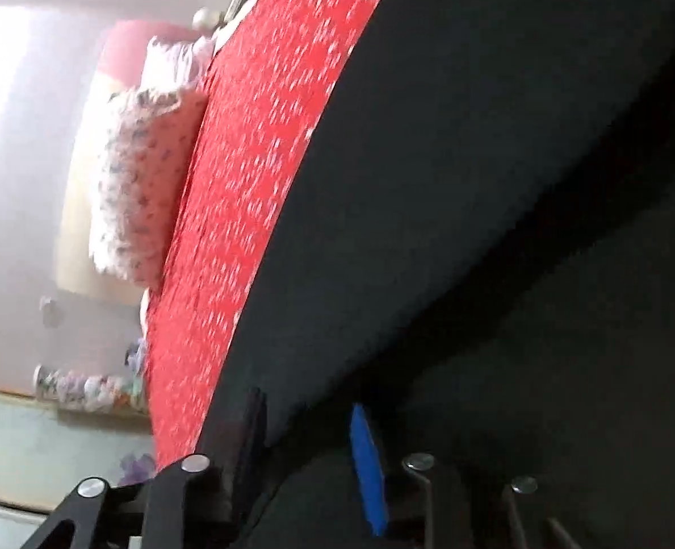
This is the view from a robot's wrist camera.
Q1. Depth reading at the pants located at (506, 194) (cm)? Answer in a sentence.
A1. The pants located at (506, 194) appears at a camera distance of 8.4 cm.

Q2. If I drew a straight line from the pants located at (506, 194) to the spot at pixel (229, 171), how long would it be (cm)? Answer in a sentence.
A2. Measured in 3D, the distance from the pants located at (506, 194) to the spot at pixel (229, 171) is 45.2 cm.

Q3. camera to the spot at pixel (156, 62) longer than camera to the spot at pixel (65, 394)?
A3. nope

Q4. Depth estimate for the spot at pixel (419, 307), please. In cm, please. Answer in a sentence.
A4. The spot at pixel (419, 307) is at a depth of 10.4 cm.

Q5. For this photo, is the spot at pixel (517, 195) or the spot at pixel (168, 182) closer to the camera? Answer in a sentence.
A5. Measured from the camera, the closer of the spot at pixel (517, 195) and the spot at pixel (168, 182) is the spot at pixel (517, 195).

